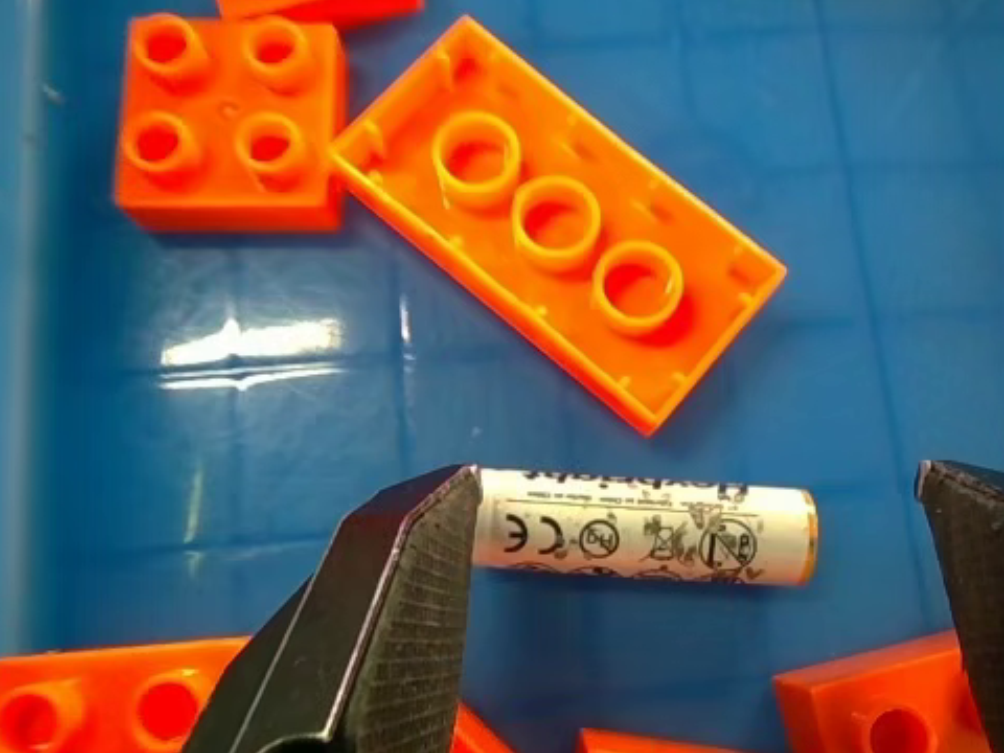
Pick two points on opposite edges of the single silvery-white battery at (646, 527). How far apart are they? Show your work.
True size ≈ 1.3 cm
Endpoints: (643, 576), (649, 480)
Size in the image = √((649 − 643)² + (576 − 480)²) = 96 px
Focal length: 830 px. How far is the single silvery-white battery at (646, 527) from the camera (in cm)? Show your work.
Distance = focal length × true size / size in the image = 830 × 1.3 / 96 = 11.2 cm
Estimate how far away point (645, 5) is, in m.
0.14
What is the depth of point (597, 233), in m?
0.12
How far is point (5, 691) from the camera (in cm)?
9.5
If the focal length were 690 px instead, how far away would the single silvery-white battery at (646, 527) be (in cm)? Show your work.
Distance = focal length × true size / size in the image = 690 × 1.3 / 96 = 9.3 cm
